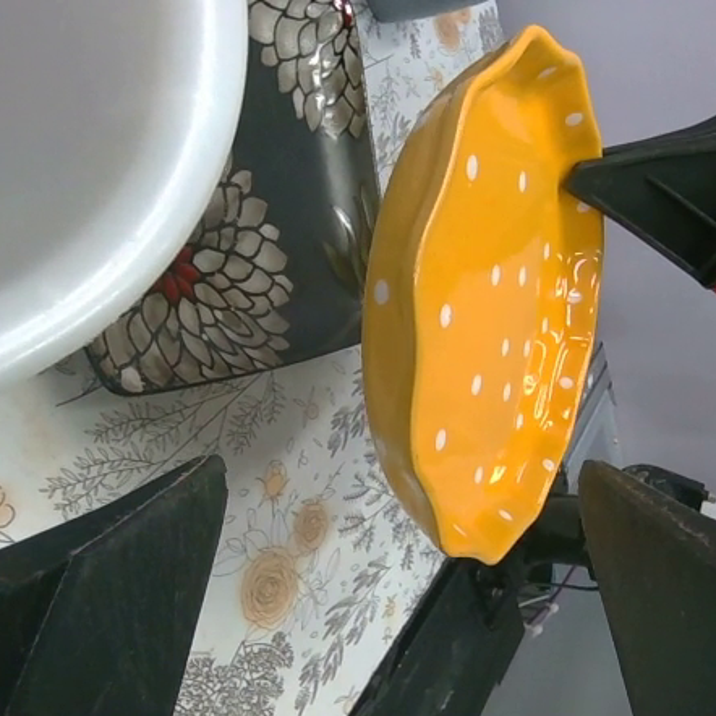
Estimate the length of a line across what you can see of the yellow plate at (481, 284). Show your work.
Real size ≈ 15.7 cm
Edge pixels: (456, 554), (507, 44)
Size in the image = sqrt((507 - 456)^2 + (554 - 44)^2) = 513 px
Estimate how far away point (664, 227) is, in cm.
30.1
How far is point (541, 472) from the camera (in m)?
0.302
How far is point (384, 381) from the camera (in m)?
0.174
